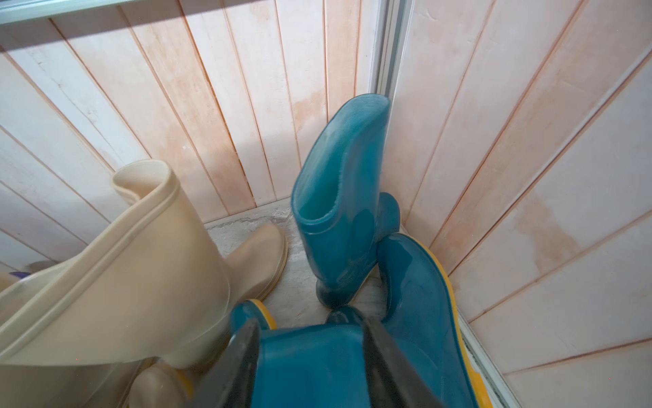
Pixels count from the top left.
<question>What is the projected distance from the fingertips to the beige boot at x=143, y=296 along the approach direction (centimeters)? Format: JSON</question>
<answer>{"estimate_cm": 7.2}</answer>
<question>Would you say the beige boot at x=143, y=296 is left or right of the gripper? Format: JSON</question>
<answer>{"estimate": "left"}</answer>
